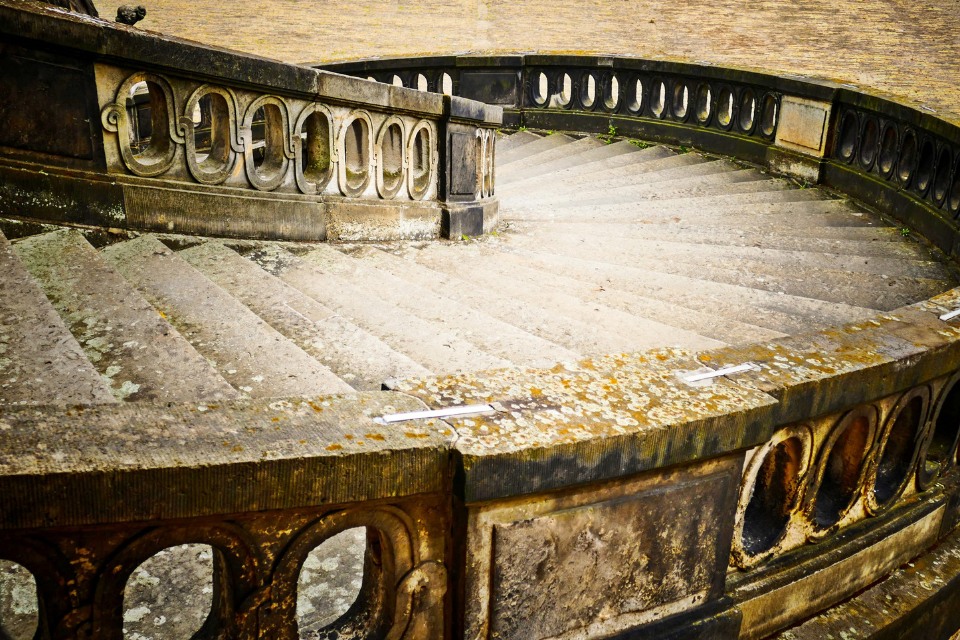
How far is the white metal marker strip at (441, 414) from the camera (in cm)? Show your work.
Edge pixels: (373, 421), (491, 407)
Actual size ≈ 27.3 cm
Size in pixels = √((491 − 373)² + (421 − 407)²) = 119 px
Focal length ≈ 850 px
Depth = focal length × actual size / size in pixels = 850 × 27.3 / 119 = 195.0 cm
